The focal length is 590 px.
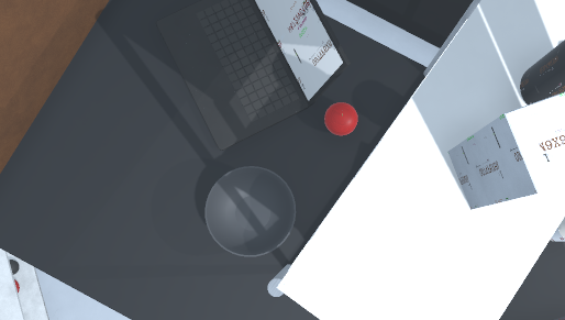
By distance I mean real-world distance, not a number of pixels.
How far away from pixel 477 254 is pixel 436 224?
0.160 feet

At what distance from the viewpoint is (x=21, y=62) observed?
111.2 cm

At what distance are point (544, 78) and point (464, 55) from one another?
9.4 cm

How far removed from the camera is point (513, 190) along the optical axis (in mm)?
449

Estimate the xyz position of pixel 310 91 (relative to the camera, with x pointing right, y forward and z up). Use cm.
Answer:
(5.8, 120.0, 13.8)

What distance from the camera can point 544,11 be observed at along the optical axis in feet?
1.977

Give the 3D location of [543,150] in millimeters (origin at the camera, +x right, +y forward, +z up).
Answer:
(187, 412, 7)

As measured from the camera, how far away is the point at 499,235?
1.867ft

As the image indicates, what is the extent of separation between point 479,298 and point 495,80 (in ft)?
0.720

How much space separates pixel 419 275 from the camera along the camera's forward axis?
56.6 centimetres

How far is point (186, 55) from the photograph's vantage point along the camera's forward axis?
1.252 m

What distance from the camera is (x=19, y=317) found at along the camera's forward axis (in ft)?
5.661

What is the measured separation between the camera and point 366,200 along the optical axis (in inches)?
22.77

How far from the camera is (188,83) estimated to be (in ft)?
4.078

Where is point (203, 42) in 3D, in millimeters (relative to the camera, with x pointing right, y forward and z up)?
(-163, 1256, 247)
